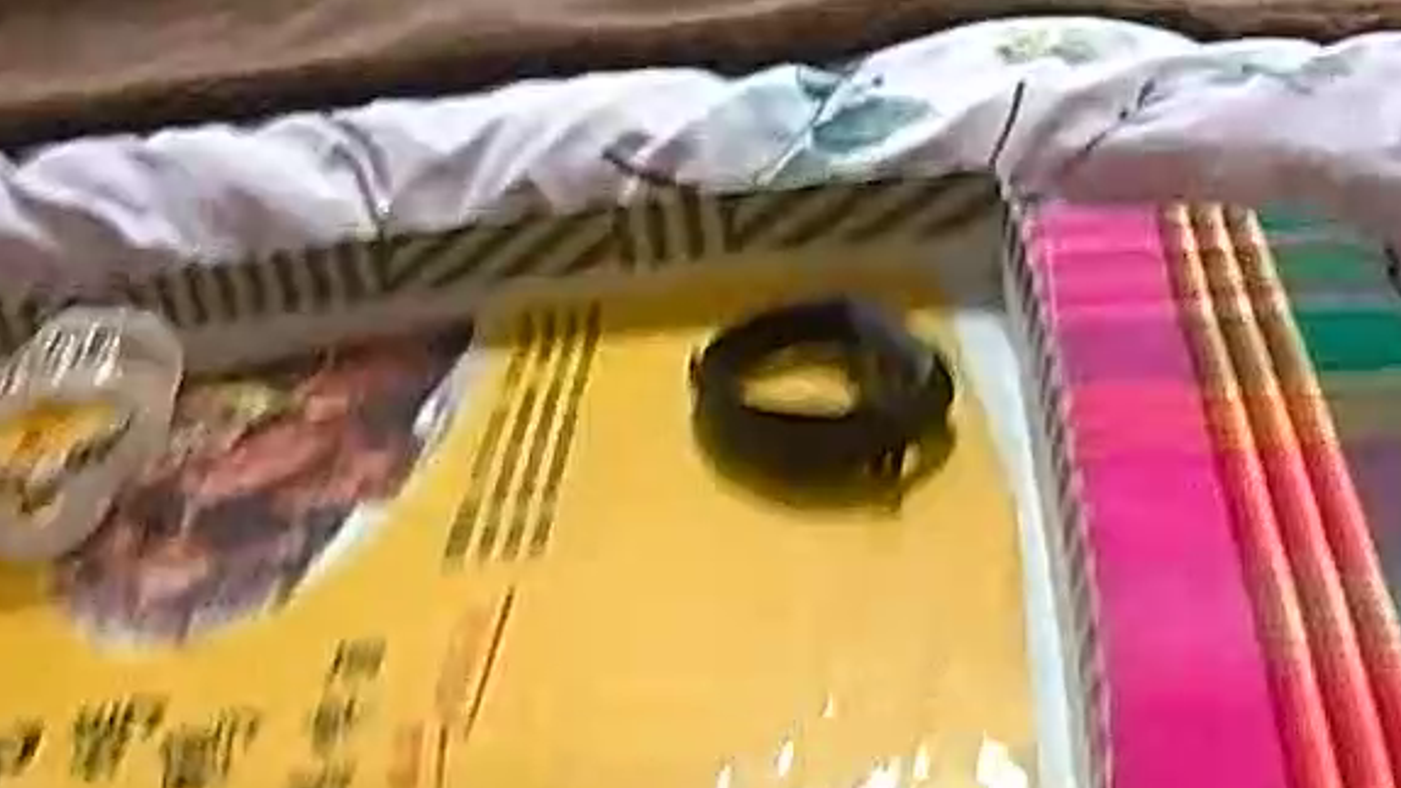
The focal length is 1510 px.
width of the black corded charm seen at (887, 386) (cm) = 6.1
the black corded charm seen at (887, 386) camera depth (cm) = 35.2
